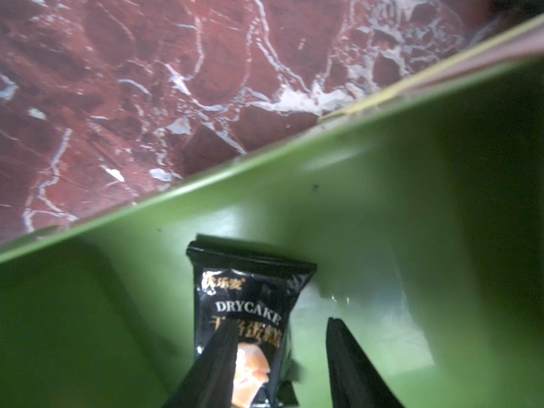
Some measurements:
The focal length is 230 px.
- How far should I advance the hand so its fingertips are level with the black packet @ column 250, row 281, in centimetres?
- 1.5 centimetres.
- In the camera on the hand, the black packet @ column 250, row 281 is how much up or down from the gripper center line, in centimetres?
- 1.0 centimetres up.
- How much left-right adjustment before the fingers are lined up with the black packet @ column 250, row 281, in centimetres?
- 1.5 centimetres left.
